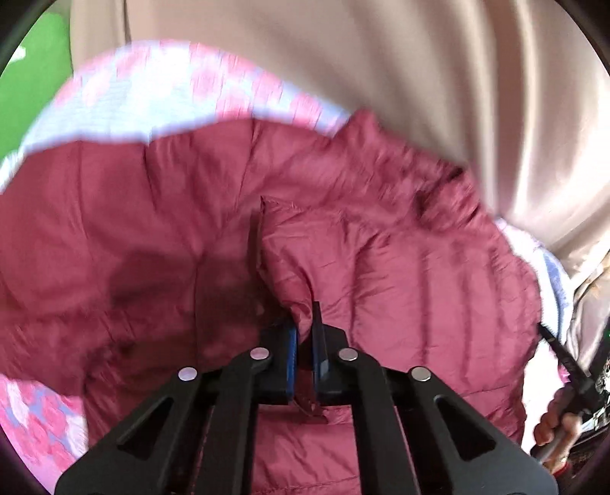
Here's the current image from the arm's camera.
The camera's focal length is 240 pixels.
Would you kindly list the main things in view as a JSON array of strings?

["maroon jacket", "black gripper jaws", "patterned pink, blue and white cloth", "shiny beige fabric", "green object", "hand", "black handheld device"]

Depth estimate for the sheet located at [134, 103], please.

11.9 centimetres

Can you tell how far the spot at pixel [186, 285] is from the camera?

12.7 centimetres

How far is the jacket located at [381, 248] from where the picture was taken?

16.8 centimetres

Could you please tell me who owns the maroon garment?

I'm afraid I can't tell who owns it from the photo.

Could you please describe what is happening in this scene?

A dark two-jawed gripper is over a maroon garment that looks like a jacket, with its tips at a fold in the fabric. The garment is spread out on a patterned pink, blue and white cloth, with shiny beige fabric behind it. At the right edge, part of a person's hand is visible holding a black device.

